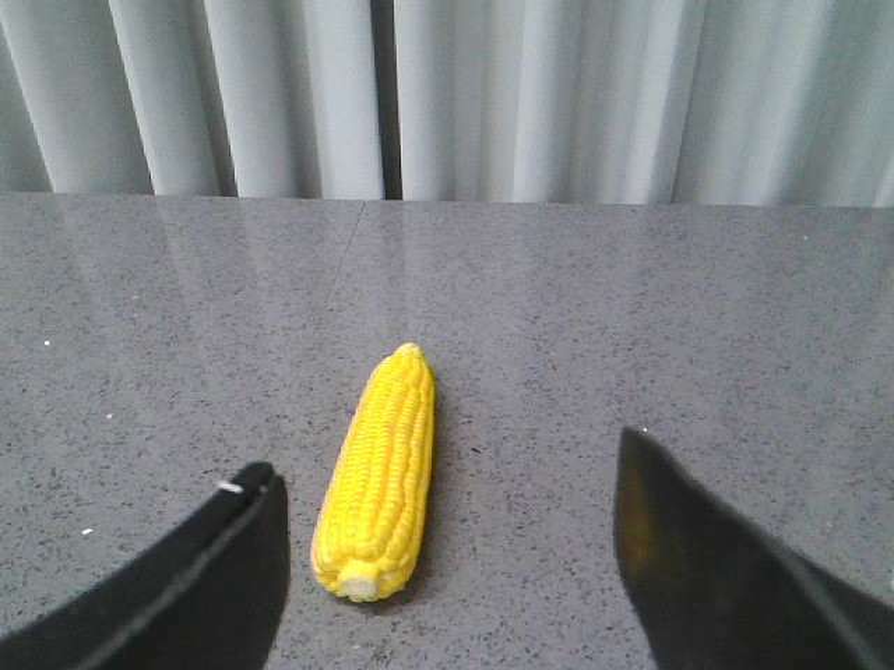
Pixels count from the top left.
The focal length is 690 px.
> how far is the corn at (x=368, y=536) in front of gripper along the direction its pointing
Answer in centimetres. No need to be exact.
15 centimetres
> Determine whether the corn at (x=368, y=536) is positioned to the right of the gripper in the frame. True or false?
False
